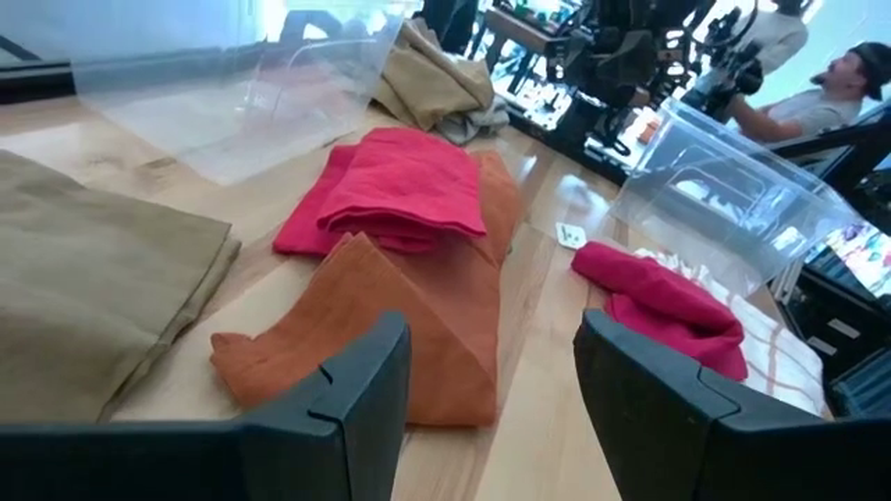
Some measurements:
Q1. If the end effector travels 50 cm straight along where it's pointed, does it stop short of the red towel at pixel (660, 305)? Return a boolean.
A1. False

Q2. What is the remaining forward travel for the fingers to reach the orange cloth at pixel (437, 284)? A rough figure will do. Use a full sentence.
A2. Only counting the approach direction, the orange cloth at pixel (437, 284) is forward of the fingertip plane by 18 cm.

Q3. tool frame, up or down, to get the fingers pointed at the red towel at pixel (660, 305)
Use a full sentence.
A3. In the gripper's frame, the vertical direction toward the red towel at pixel (660, 305) is down.

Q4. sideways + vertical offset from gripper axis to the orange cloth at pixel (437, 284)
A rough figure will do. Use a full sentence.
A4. The alignment correction needed for the orange cloth at pixel (437, 284) in the gripper's frame is 2 cm left and 7 cm down.

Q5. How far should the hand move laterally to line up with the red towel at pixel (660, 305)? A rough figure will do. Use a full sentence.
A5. The horizontal offset in the image from the tool tip to the red towel at pixel (660, 305) is 17 cm right.

